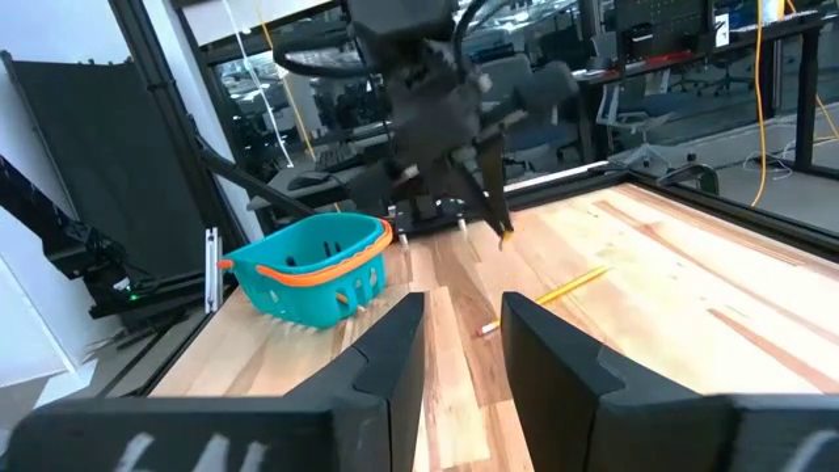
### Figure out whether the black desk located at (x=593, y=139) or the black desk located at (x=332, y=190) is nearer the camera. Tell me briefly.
That would be the black desk located at (x=332, y=190).

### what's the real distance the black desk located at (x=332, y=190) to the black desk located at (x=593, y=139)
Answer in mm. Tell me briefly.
Approximately 2696 mm.

